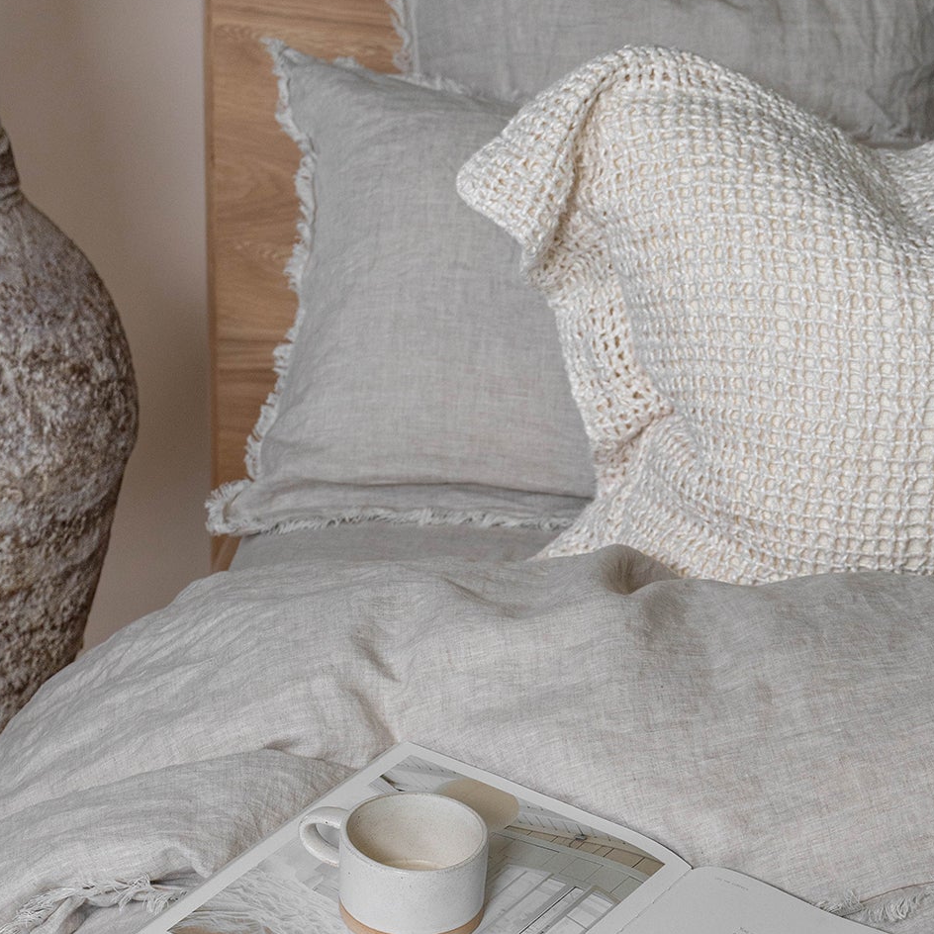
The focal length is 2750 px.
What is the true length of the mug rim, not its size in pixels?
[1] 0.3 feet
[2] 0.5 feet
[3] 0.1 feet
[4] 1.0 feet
1
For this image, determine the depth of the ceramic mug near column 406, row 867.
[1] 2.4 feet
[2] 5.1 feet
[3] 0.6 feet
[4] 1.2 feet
2
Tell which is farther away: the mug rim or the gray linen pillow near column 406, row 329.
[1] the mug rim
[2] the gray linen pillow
2
